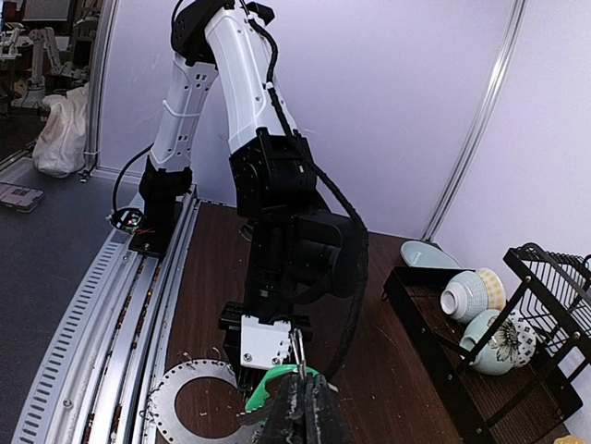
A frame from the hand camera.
- How far away does the spot at <166, 16> sit from the point where this was shot?
1. 558 mm
2. 798 mm
3. 390 mm
- 1
- The spot at <392, 70> or the spot at <414, 314>, farther from camera?
1. the spot at <414, 314>
2. the spot at <392, 70>
- 2
- Out of the spot at <415, 399> and the spot at <274, 25>, which one is the farther away?
1. the spot at <415, 399>
2. the spot at <274, 25>
- 2
- If I'm looking through this camera, how far away is the spot at <62, 180>?
1. 393 mm
2. 602 mm
- 2
- How far back from the lens is the spot at <372, 64>?
1. 1170 mm
2. 685 mm
- 2
- what is distance between the spot at <392, 70> and the spot at <414, 314>
1. 342 mm
2. 1605 mm
3. 573 mm
4. 959 mm
- 3
- dist the spot at <274, 25> to the spot at <166, 16>?
1. 249 mm
2. 462 mm
3. 134 mm
- 1
